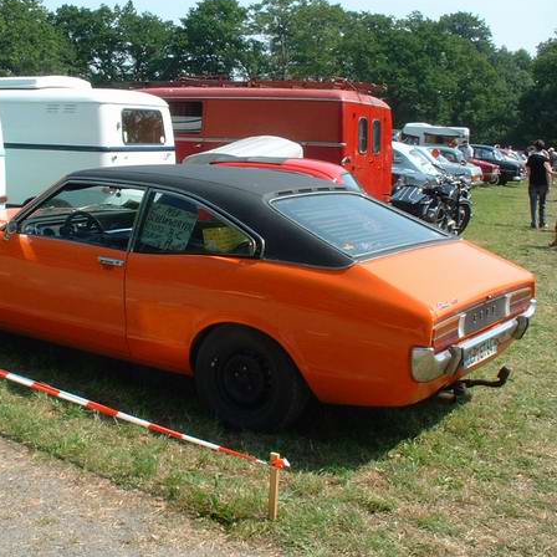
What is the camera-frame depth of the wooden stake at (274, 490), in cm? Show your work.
Opposite edges: (276, 452), (274, 520)
Actual span across the line of sight ≈ 30.7 cm
Span in the image = sqrt((276 - 274)^2 + (520 - 452)^2) = 68 px
Focal length ≈ 820 px
Depth = focal length * actual span / span in the image = 820 * 30.7 / 68 = 370.2 cm
